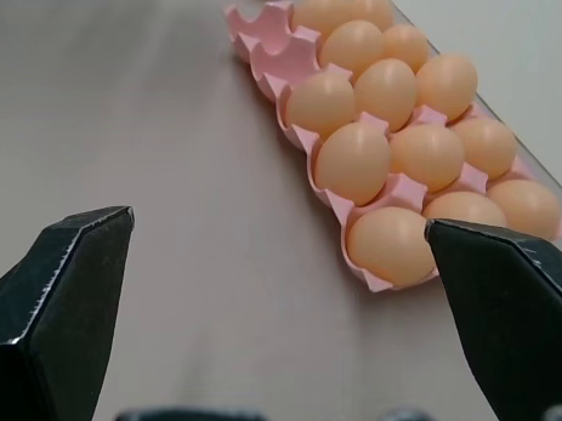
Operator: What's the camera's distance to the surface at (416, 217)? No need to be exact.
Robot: 24 centimeters.
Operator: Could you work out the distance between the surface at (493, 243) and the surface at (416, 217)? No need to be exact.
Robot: 16 centimeters.
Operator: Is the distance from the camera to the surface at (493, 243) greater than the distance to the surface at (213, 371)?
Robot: No.
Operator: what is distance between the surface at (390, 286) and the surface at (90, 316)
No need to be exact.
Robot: 17 centimeters.
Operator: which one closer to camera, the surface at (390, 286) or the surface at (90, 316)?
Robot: The surface at (90, 316).
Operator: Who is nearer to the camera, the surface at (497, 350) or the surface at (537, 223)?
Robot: The surface at (497, 350).
